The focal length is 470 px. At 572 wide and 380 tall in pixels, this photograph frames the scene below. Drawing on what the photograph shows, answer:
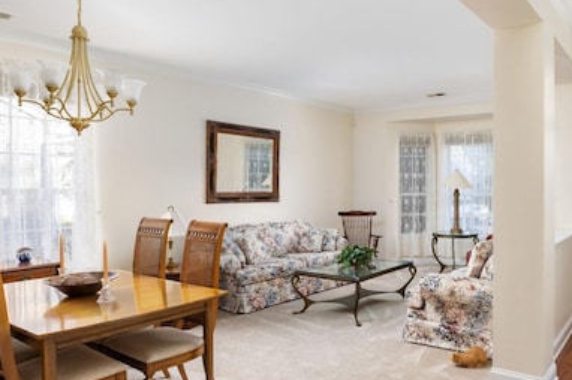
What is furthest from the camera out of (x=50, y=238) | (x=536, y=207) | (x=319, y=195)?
(x=319, y=195)

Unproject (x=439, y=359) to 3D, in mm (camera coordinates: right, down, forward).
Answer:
(1145, 1266, 3332)

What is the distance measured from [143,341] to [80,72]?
169cm

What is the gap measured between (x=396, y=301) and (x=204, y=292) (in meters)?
2.93

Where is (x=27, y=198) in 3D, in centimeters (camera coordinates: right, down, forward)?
(-212, 8, 434)

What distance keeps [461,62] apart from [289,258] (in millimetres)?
2959

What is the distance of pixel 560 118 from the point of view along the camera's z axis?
169 inches

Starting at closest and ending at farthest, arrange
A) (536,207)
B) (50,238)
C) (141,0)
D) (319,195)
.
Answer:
1. (536,207)
2. (141,0)
3. (50,238)
4. (319,195)

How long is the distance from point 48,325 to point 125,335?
2.20ft

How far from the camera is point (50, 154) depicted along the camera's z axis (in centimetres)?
447

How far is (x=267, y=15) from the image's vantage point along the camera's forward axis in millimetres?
3667

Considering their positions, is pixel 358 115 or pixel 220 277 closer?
pixel 220 277

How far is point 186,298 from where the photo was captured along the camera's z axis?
2.68 m

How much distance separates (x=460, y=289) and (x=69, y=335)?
8.83 ft

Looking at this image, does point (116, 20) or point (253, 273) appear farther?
point (253, 273)

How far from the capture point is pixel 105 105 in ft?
10.9

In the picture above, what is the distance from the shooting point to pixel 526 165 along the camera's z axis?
8.98 feet

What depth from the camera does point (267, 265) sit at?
5251 mm

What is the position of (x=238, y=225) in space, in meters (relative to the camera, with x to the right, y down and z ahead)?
(-0.55, 0.45, 6.04)

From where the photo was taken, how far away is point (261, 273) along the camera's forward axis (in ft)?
16.5

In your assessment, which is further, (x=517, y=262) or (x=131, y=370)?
(x=131, y=370)

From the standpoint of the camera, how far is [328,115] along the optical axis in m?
7.36

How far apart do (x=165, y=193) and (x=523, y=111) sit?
150 inches
